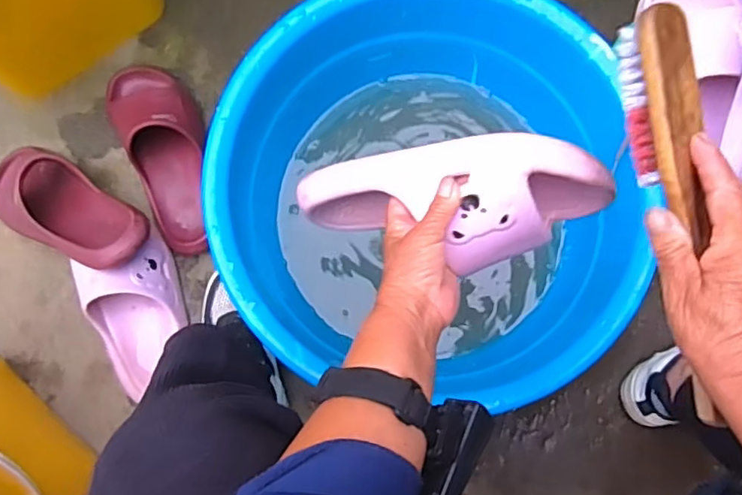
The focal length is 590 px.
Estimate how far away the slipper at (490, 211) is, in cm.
46.8
